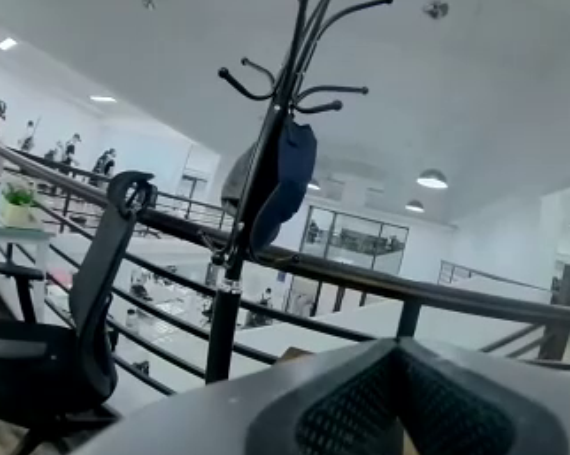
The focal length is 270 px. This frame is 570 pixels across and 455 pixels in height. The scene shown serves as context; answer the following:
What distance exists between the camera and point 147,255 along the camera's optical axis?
5159 mm

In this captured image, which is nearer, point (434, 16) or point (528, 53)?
point (434, 16)

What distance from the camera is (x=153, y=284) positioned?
19.020 feet

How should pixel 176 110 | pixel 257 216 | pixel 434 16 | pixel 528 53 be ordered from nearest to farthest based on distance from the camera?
pixel 257 216, pixel 434 16, pixel 528 53, pixel 176 110

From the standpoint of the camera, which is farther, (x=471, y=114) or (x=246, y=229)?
(x=471, y=114)

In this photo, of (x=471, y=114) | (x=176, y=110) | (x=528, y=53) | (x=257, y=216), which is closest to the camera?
(x=257, y=216)

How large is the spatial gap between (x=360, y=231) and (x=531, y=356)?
5138 millimetres

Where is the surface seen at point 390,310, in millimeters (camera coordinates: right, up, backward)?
(899, -772, -2228)

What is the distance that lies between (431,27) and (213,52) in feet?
10.896

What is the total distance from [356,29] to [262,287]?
281.60 inches

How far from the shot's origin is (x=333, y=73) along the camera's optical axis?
3.967 meters

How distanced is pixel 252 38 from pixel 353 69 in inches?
63.29

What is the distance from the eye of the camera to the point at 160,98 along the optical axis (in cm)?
441.7

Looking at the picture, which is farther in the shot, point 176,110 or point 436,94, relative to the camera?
point 176,110

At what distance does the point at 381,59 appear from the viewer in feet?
10.330

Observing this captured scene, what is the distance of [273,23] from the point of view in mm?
3217

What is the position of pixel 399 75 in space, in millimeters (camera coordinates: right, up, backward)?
(1538, 2280, -3317)

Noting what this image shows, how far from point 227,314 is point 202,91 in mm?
5028

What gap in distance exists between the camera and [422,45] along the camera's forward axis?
2.551 metres

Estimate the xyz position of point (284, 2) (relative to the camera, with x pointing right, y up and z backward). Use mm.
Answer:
(-225, 2711, -2768)

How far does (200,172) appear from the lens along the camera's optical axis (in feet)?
19.401

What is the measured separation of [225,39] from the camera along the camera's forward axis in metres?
3.729

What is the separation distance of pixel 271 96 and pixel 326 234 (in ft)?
21.484
